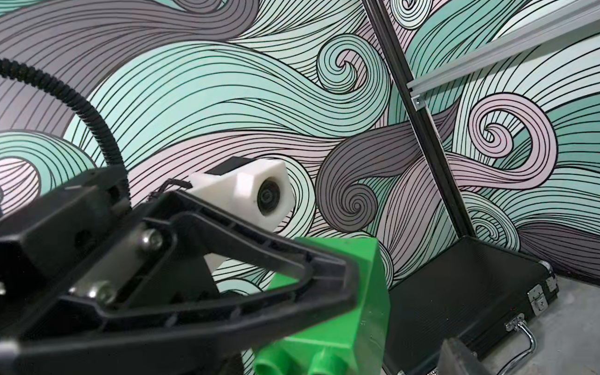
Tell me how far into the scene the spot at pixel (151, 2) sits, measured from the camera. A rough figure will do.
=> 572 mm.
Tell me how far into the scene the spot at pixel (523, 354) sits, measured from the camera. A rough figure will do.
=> 432 mm.
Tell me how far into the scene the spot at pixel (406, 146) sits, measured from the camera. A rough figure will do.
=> 698 mm.
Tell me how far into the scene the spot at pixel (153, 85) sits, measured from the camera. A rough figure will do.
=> 576 mm.
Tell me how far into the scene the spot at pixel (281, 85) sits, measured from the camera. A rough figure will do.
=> 633 mm.
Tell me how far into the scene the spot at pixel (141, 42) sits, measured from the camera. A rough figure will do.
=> 569 mm.
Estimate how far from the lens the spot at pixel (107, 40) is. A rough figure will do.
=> 557 mm.
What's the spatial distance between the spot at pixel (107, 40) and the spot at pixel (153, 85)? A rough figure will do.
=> 92 mm.
